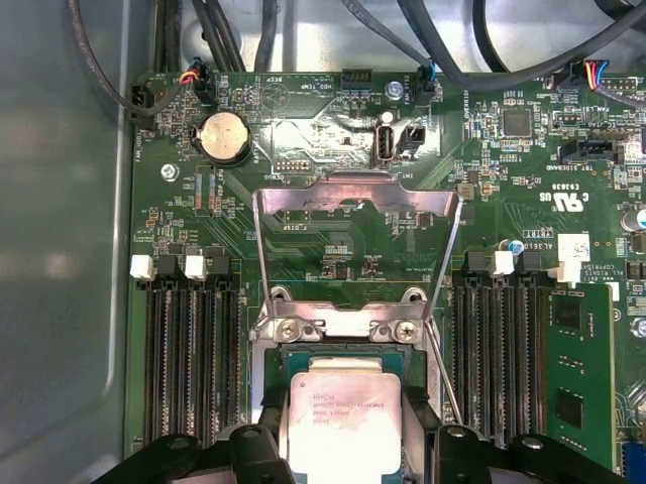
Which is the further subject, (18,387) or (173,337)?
(173,337)

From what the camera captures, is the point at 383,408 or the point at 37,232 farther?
the point at 383,408

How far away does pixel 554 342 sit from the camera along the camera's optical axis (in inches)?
5.87

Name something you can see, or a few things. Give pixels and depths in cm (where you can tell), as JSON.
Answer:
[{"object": "thin wire locking lever", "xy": [446, 379]}, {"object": "coin battery", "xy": [224, 137], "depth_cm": 16.2}, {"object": "cpu cover", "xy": [356, 188]}]

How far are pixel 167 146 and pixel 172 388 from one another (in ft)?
0.327

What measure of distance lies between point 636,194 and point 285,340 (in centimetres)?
15.7

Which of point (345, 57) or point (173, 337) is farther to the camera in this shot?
point (345, 57)

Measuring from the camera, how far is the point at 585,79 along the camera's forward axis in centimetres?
15.4

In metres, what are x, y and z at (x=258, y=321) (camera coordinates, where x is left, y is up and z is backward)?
(0.025, -0.030, -0.161)

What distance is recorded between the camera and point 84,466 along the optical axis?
0.460 feet

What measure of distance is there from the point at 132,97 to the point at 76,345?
0.319 feet

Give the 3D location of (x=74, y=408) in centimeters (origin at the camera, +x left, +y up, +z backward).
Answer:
(8.3, -5.5, -13.4)

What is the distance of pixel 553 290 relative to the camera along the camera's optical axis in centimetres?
15.0

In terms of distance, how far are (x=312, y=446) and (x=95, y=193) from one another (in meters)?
0.124

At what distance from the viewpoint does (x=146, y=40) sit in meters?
0.181

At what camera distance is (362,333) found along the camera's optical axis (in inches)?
6.17

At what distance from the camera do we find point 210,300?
0.160m

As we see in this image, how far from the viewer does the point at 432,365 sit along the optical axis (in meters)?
0.159
